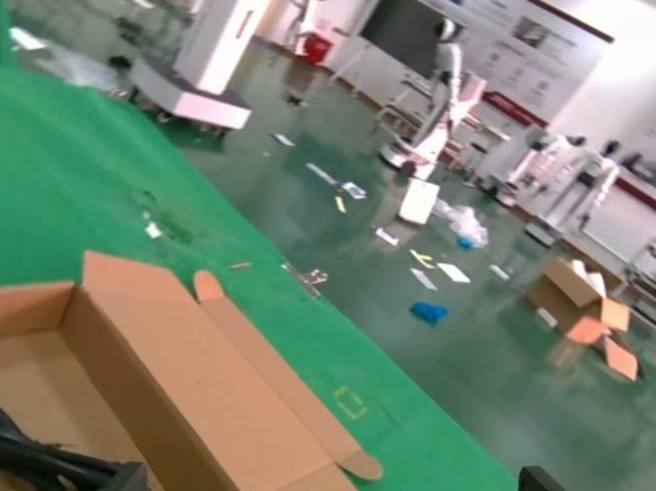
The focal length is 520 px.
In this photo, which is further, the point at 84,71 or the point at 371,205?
the point at 371,205

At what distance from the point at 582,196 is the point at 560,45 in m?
1.758

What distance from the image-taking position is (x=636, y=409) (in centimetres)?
368.4

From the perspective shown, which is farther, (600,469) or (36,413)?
(600,469)

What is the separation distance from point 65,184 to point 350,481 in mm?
484

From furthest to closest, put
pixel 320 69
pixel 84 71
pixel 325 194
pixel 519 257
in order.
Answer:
1. pixel 320 69
2. pixel 519 257
3. pixel 325 194
4. pixel 84 71

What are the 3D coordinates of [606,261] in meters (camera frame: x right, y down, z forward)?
(3.130, 0.183, 5.993)

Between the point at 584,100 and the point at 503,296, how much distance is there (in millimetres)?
3244

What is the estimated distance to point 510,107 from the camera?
6.391 meters

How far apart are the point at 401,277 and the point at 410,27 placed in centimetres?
440.6

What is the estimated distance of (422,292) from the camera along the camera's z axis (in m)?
3.330

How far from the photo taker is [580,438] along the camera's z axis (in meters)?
2.797

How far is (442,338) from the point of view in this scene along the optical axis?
9.491 ft

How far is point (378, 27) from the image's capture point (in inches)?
266.59

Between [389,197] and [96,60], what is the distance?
8.621 feet

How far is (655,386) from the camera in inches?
168.26

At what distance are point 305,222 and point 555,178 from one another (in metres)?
4.209

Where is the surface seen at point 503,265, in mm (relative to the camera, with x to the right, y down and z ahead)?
(1573, 182, 4754)

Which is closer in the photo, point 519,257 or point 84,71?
point 84,71

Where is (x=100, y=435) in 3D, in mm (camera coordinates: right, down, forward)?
(-174, 146, 386)

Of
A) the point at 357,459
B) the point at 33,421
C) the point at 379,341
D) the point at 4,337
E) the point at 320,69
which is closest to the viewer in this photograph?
the point at 33,421

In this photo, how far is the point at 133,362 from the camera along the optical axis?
402 mm

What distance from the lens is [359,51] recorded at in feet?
22.826
